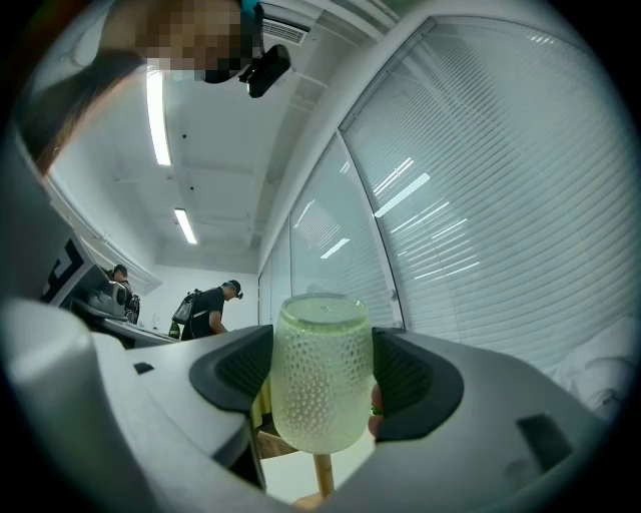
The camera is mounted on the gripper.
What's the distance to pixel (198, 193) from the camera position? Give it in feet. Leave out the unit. 7.9
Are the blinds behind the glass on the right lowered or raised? Lowered
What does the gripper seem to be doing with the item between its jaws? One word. Holding
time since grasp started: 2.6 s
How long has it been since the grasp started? It has been 2.6 s since the grasp started.
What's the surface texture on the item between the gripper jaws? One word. Dimpled
